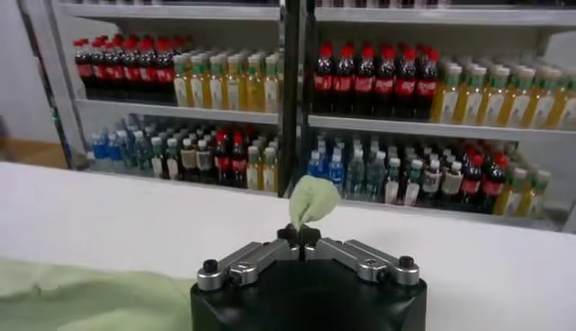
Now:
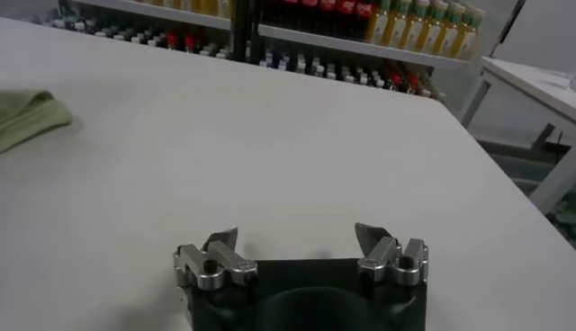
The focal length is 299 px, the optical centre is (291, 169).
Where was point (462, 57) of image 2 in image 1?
[565, 127]
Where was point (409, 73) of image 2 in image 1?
[491, 148]
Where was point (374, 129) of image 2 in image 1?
out of view
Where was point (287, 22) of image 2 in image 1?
[339, 110]
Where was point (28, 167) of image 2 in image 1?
out of view
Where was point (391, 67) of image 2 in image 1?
[469, 144]
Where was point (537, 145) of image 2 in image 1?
out of view
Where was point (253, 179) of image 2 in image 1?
out of view
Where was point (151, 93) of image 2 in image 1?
[147, 286]
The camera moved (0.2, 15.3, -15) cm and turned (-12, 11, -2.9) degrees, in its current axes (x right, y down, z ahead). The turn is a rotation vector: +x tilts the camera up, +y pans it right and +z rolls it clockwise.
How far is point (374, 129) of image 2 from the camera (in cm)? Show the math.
Same point in image 1: out of view, so can't triangulate
Depth by eye ≈ 44.1 cm
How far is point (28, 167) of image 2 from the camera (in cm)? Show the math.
Same point in image 1: out of view, so can't triangulate
Depth by eye ≈ 26.5 cm
